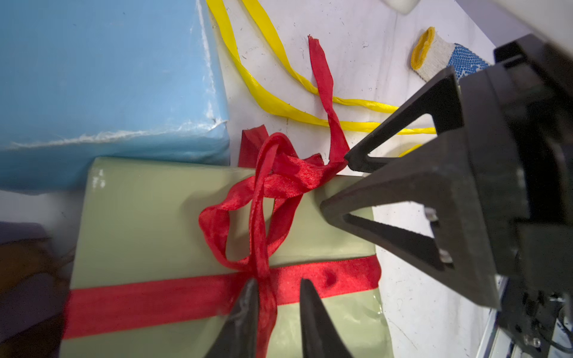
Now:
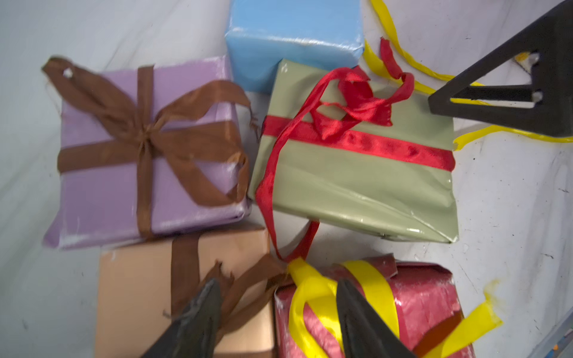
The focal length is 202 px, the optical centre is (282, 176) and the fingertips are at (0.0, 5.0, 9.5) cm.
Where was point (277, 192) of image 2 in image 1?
out of view
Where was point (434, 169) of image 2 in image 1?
[359, 293]
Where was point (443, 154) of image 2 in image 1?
[366, 265]
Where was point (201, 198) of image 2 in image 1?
out of view
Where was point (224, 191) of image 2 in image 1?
out of view
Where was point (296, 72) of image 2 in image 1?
[121, 183]
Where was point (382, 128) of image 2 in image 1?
[284, 248]
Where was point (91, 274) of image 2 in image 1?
out of view
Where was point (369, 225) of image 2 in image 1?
out of view
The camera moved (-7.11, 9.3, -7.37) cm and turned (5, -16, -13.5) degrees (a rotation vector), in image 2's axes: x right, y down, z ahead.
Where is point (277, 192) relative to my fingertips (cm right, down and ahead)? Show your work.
Same point in image 1: out of view, so can't triangulate
Depth ≈ 16.5 cm
Right of the camera = (x − centre x) × depth / focal length = (277 − 282) × 16.5 / 202 = -0.4 cm
Down from the camera = (y − centre y) × depth / focal length = (192 − 176) × 16.5 / 202 = 1.3 cm
Offset = (right, down, depth) − fingertips = (-0.4, 1.3, 16.5) − (0.0, 5.0, 9.5) = (-0.4, -3.7, 7.0) cm
Between the fingers? no
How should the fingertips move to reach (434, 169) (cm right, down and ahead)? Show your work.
Same point in image 1: (359, 293)
Lens distortion: small
Without the rotation = (359, 293) rotated by (-5, 16, 13.5) degrees = (400, 364)
Shift in y = 364 − 169 = 195 px
Pixels from centre = 364 − 176 = 188 px
Depth = (focal length × move down − pixels from centre × move ahead) / shift = (202 × 9.3 − 188 × (-7.37)) / 195 = (1878.6 − (-1385.56)) / 195 = 3264.16 / 195 = 16.7 cm
Right of the camera = (x − centre x) × depth / focal length = (434 − 282) × 16.7 / 202 = 12.6 cm
Down from the camera = (y − centre y) × depth / focal length = (169 − 176) × 16.7 / 202 = -0.6 cm
Offset = (right, down, depth) − fingertips = (12.6, -0.6, 16.7) − (0.0, 5.0, 9.5) = (12.6, -5.6, 7.2) cm
Between the fingers? no
